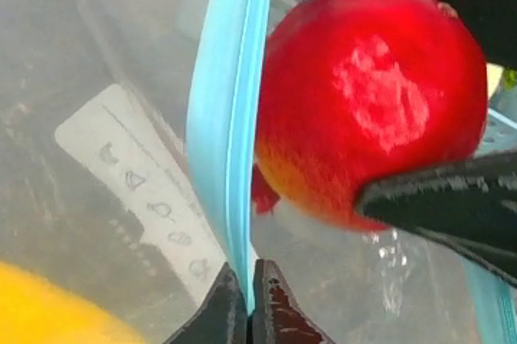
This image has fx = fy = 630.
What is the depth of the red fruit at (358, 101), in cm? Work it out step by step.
Actual size ≈ 6.9 cm
Opposite edges: (266, 179), (457, 19)
Size in the image = √((457 − 266)² + (179 − 19)²) = 249 px
Distance from the camera = focal length × actual size ÷ size in the image = 630 × 6.9 ÷ 249 = 17.5 cm
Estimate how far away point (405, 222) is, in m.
0.169
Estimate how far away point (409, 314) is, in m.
0.454
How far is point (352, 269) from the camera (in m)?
0.444
